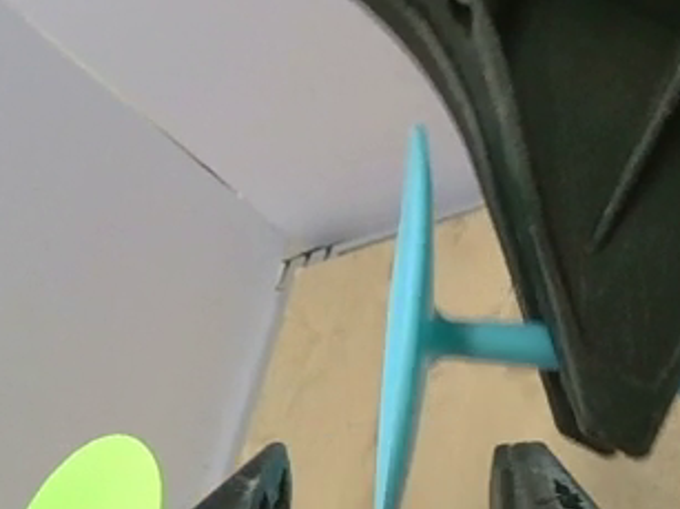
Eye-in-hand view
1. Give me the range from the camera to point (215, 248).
It's roughly 96.0 cm from the lens.
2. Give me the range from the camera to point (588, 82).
It's roughly 16.7 cm from the lens.
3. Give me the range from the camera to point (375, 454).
It's roughly 74.8 cm from the lens.
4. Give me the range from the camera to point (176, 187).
It's roughly 94.3 cm from the lens.
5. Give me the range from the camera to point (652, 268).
It's roughly 16.1 cm from the lens.
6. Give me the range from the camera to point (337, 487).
It's roughly 75.4 cm from the lens.
